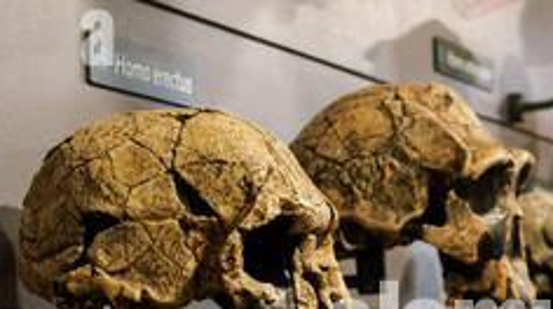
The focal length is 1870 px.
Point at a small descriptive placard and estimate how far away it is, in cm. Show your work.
Location: (146, 73)
Opposite edges: (90, 64), (198, 85)
Size in pixels = √((198 - 90)² + (85 - 64)²) = 110 px
Real size ≈ 7.7 cm
Depth = focal length × real size / size in pixels = 1870 × 7.7 / 110 = 130.9 cm
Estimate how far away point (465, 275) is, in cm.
136.9
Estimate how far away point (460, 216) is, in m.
1.341
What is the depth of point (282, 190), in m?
1.146
